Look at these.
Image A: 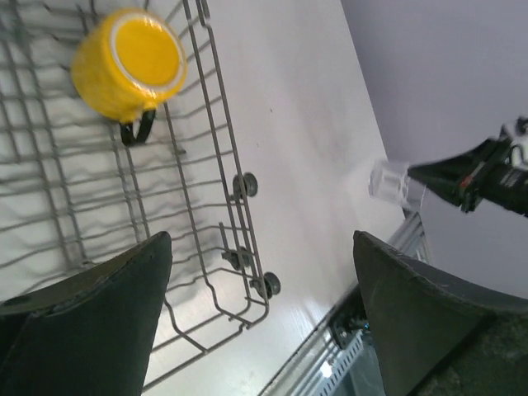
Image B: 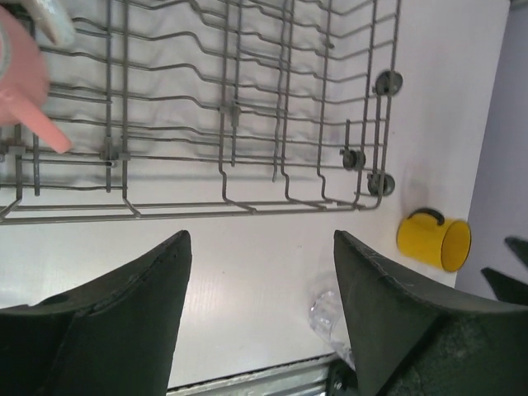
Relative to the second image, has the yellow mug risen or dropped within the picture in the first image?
Risen
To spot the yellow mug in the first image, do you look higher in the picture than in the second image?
Yes
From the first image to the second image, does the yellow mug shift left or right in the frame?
Right
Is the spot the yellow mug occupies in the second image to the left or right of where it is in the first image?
Right
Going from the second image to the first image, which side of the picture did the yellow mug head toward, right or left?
Left
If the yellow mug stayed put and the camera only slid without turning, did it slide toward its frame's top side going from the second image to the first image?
No
